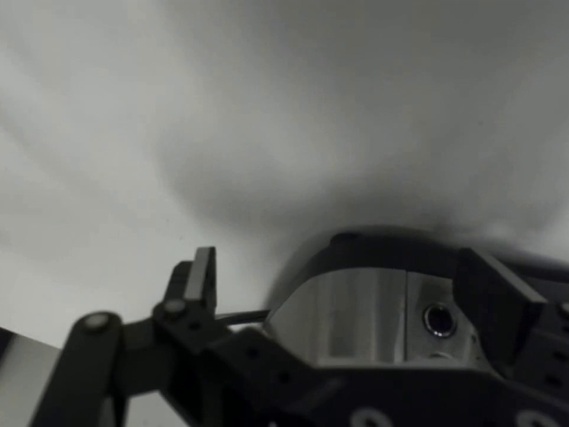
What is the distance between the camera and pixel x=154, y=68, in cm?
13.5 centimeters
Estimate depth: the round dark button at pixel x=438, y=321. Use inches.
6.2 inches
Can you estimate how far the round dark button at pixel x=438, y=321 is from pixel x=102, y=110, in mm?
141 millimeters
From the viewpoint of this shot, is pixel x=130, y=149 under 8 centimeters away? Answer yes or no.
no
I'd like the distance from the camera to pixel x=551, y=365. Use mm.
93 millimeters
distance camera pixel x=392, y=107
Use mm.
135 millimeters
